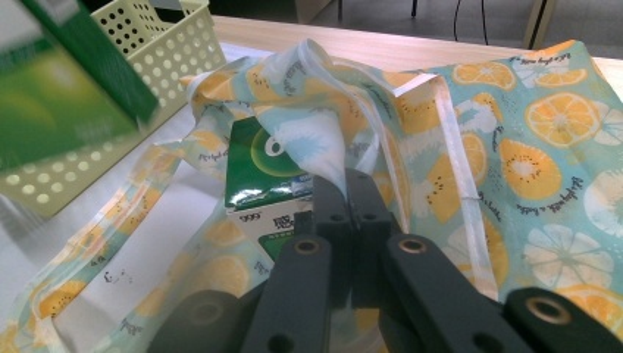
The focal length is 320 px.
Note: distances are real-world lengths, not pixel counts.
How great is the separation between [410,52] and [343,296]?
36.4cm

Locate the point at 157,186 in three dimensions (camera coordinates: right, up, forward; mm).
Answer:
(-144, -9, 300)

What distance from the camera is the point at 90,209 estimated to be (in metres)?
0.310

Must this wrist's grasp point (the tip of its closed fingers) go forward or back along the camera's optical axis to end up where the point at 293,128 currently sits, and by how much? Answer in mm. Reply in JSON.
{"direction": "forward", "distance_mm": 25}

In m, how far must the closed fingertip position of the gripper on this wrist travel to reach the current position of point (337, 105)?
0.054

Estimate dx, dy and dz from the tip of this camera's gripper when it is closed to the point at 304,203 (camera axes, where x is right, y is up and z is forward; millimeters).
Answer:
(-12, -6, 37)

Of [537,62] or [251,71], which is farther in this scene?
[537,62]

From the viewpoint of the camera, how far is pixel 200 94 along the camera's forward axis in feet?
0.634

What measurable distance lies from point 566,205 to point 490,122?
77 millimetres

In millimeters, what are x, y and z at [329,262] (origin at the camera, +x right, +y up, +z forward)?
(4, -18, 65)

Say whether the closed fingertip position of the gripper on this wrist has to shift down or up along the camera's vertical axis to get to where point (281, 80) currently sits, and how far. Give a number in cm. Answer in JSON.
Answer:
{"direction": "up", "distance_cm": 5.2}

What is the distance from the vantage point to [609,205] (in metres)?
0.190

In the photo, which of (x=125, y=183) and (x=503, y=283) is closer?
(x=503, y=283)

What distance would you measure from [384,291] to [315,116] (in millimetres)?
87

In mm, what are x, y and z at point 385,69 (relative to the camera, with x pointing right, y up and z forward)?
(85, 121, 365)

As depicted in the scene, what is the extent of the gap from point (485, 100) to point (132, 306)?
315 millimetres

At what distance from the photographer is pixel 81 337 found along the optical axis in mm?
227

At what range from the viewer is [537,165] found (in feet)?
0.712

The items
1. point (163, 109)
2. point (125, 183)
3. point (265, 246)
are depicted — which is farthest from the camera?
point (163, 109)

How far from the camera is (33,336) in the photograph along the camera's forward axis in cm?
23.1

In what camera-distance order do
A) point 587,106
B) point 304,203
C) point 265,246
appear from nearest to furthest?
point 304,203 → point 265,246 → point 587,106

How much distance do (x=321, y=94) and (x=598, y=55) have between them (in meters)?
1.521

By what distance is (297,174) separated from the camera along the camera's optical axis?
159 mm

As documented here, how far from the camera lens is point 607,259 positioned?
0.566 feet

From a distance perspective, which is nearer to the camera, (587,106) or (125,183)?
(587,106)

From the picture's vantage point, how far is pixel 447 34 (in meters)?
1.484

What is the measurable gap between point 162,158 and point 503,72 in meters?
0.320
